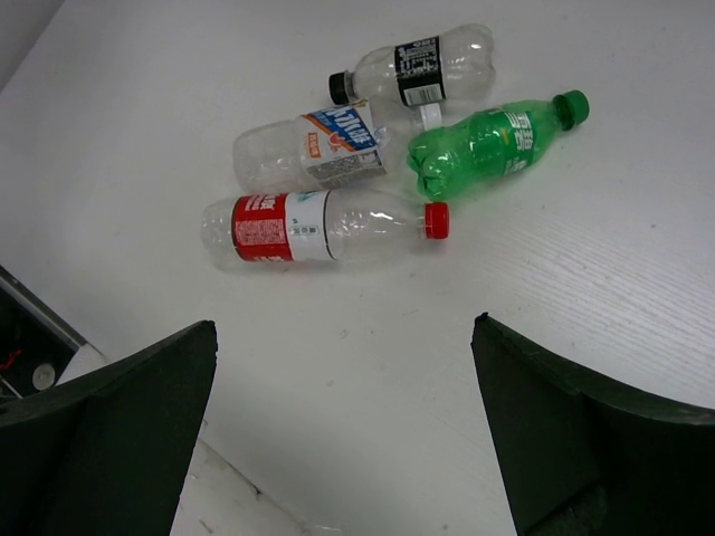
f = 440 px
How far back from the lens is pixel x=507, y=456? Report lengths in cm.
Approx. 11.6 cm

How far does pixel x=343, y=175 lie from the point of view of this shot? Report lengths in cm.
Approx. 39.0 cm

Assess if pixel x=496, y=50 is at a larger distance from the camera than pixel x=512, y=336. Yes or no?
Yes

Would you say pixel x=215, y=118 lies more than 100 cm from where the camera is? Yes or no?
No

